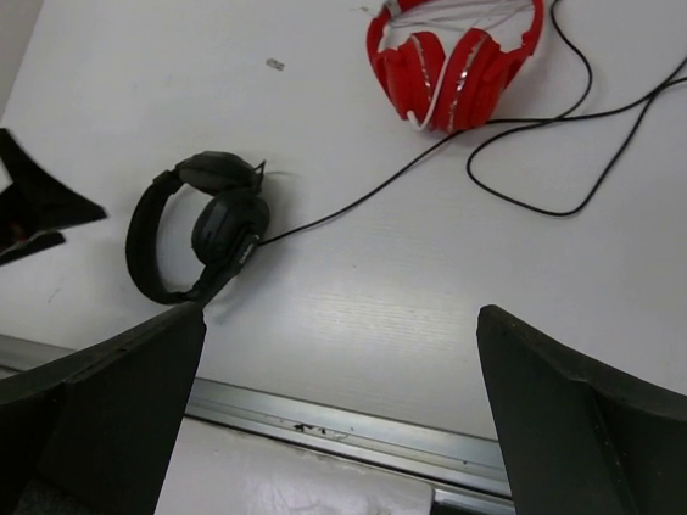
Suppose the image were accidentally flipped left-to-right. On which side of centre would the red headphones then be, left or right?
left
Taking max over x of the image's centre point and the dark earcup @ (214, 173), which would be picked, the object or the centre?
the centre
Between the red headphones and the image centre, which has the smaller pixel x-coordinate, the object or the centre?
the centre
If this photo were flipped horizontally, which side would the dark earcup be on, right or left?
right
